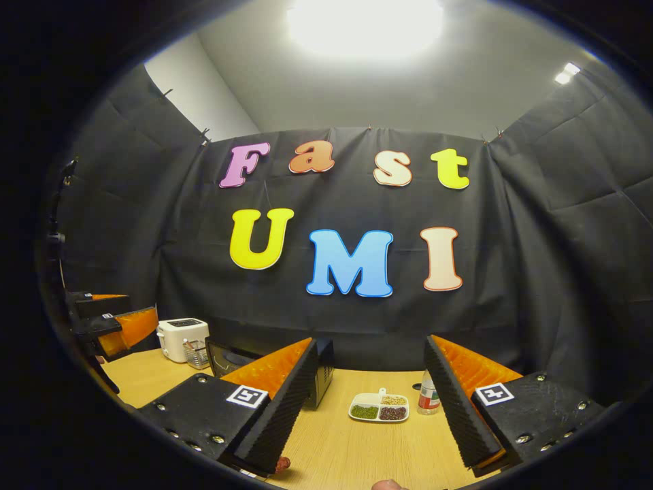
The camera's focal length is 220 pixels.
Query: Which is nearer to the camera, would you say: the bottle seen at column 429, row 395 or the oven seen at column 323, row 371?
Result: Looks like the bottle.
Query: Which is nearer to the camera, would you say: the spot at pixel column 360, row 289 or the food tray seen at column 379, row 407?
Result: Looks like the food tray seen at column 379, row 407.
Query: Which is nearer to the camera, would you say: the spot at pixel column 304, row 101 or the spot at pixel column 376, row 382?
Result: Looks like the spot at pixel column 376, row 382.
